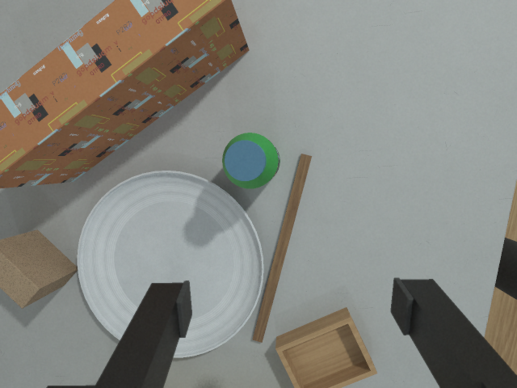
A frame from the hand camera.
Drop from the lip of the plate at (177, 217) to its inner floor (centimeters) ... 1.5 centimetres
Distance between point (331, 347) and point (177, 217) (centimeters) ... 21.3 centimetres
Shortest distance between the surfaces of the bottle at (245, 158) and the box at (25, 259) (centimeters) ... 20.9 centimetres
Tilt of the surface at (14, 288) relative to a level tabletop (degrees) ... 0 degrees
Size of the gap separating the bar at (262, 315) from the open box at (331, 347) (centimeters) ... 1.3 centimetres
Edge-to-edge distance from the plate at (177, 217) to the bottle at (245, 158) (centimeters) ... 2.0 centimetres
